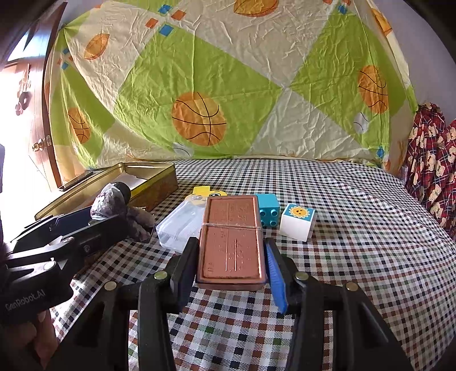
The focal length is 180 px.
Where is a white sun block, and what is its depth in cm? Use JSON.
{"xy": [298, 221], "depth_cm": 19.5}
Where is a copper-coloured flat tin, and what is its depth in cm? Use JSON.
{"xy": [232, 243], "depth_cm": 11.1}
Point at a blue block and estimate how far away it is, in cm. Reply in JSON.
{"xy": [268, 209], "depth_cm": 22.3}
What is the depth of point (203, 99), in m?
0.416
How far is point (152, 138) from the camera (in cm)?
49.8
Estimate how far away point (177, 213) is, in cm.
18.6
